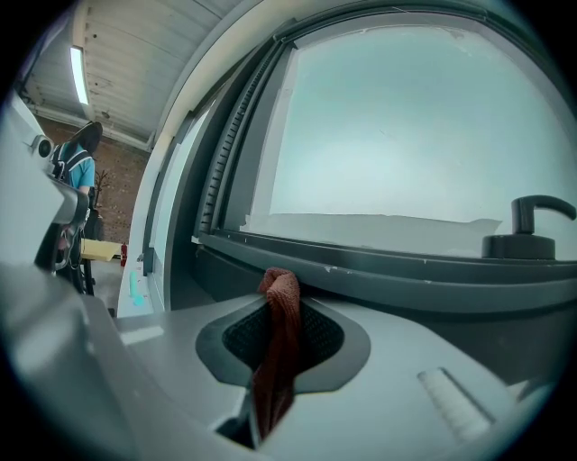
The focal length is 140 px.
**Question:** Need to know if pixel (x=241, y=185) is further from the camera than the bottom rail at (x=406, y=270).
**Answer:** Yep.

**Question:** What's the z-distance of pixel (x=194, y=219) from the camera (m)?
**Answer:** Approx. 0.210 m.

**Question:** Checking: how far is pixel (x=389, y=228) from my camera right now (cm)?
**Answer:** Approx. 12.9 cm.

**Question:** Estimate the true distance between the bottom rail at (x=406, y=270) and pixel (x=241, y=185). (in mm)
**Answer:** Approx. 252 mm.

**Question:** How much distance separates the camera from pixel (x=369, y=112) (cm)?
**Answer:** Approx. 15.5 cm.

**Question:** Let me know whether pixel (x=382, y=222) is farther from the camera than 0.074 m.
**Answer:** Yep.

